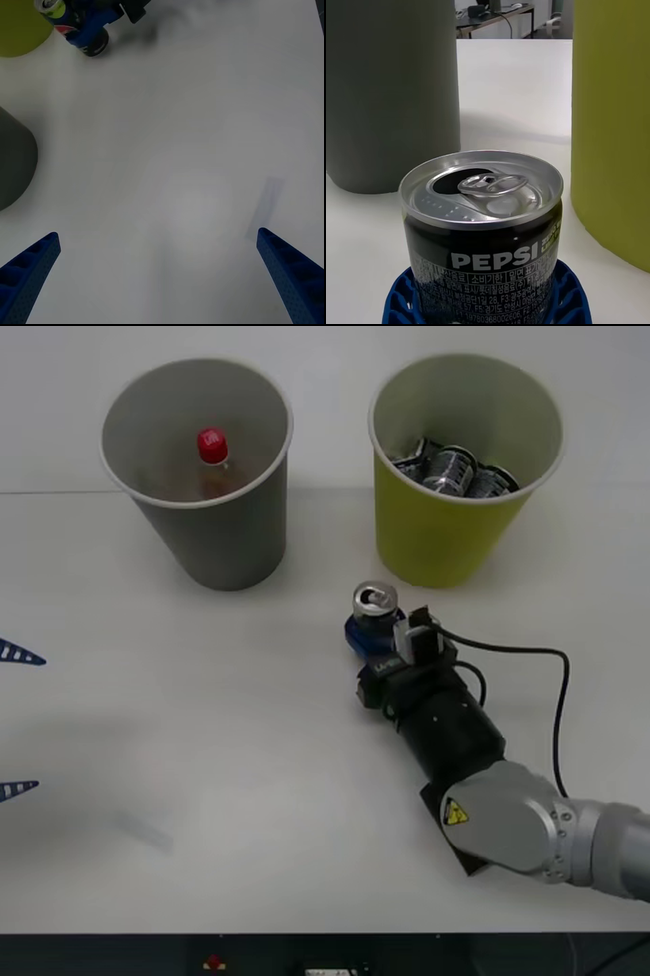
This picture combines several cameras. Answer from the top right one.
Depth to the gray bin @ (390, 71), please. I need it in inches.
8.0
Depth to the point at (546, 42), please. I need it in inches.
31.6
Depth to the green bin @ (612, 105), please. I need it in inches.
5.4
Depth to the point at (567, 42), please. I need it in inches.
31.3
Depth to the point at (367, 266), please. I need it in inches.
7.5
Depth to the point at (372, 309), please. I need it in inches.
6.4
